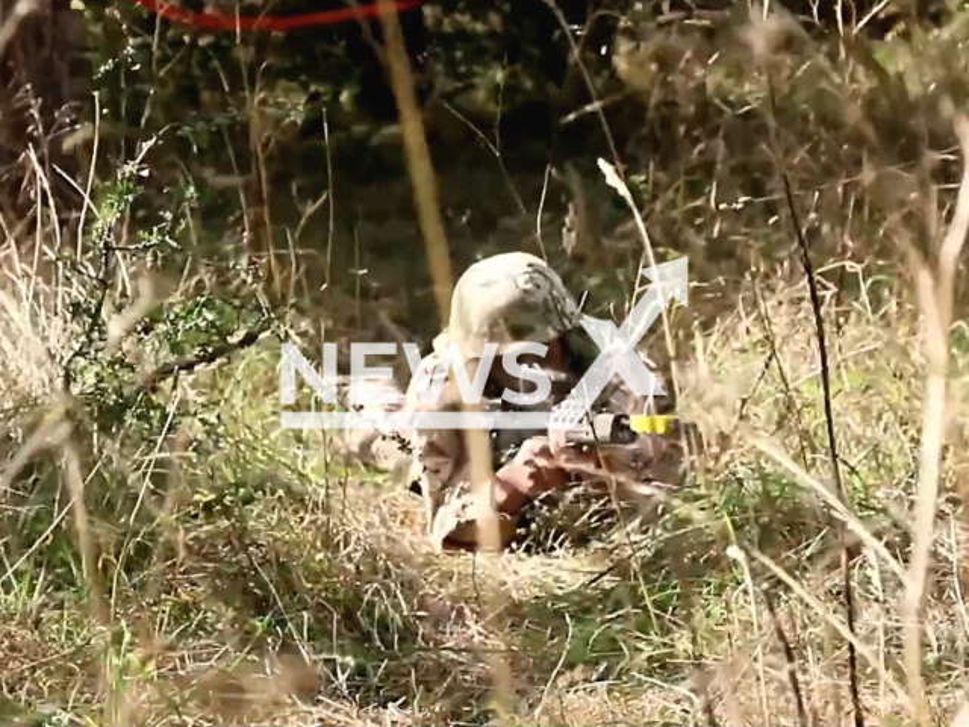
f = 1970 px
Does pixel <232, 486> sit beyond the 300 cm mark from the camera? yes
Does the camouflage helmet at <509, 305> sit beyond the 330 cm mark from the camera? yes
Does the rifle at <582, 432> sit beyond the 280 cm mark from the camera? yes
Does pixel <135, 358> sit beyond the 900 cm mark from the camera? no
